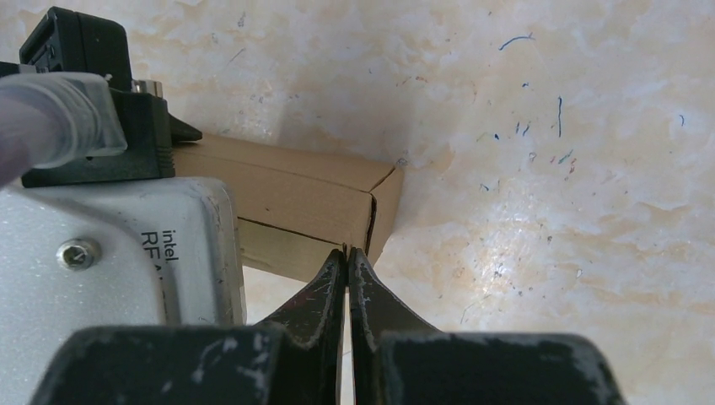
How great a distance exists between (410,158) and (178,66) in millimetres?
192

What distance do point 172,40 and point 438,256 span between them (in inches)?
10.14

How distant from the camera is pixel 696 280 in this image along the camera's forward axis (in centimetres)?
22.6

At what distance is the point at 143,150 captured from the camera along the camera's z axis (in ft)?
0.207

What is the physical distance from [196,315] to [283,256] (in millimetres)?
109

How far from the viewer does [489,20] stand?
0.225m

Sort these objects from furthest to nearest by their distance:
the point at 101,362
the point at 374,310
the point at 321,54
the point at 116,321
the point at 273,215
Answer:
the point at 321,54, the point at 273,215, the point at 374,310, the point at 116,321, the point at 101,362

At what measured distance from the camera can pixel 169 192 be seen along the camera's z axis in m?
0.062

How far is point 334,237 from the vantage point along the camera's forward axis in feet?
0.506

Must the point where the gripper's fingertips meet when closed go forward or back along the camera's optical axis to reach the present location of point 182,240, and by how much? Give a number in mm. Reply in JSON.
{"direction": "back", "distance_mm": 86}

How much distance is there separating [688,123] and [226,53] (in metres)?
0.304

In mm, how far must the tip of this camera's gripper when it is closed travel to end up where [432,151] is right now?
126

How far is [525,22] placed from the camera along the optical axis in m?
0.221

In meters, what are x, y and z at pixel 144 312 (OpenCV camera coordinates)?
(-0.036, 0.018, 0.061)

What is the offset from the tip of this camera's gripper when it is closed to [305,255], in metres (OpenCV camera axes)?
(-0.020, 0.002, 0.017)

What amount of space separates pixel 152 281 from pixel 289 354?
0.035 metres

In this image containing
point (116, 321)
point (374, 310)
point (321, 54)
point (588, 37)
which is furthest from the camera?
point (321, 54)

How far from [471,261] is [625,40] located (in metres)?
0.162

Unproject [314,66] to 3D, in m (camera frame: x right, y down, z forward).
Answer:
(-0.031, -0.097, 0.255)

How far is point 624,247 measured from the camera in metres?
0.231

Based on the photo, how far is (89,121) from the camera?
0.056 meters

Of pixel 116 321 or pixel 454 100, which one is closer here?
pixel 116 321

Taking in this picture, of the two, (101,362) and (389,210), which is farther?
(389,210)

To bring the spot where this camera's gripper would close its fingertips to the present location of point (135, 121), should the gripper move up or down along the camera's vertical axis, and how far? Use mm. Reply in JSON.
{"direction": "up", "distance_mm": 35}

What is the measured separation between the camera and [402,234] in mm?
263

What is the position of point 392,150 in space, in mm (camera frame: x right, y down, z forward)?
(24, -38, 254)
